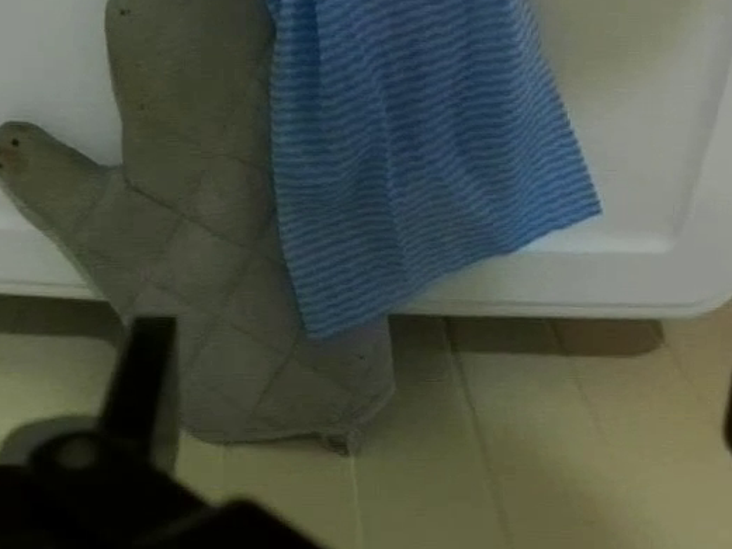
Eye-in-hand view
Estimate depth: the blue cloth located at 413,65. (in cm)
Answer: 56.7 cm.
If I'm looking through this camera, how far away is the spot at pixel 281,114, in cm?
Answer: 54.9 cm.
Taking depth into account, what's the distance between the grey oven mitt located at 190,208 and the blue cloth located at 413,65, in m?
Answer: 0.148 m.
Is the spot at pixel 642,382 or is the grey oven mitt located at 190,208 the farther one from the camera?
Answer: The spot at pixel 642,382.
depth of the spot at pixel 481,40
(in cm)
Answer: 57.3 cm.
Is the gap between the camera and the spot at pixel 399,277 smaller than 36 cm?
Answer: No.
